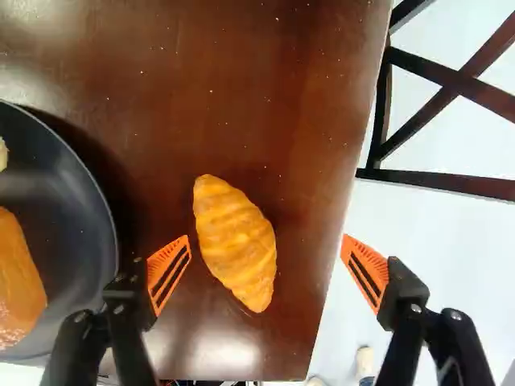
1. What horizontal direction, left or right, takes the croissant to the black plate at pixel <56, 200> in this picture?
left
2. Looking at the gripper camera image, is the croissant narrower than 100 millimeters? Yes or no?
yes
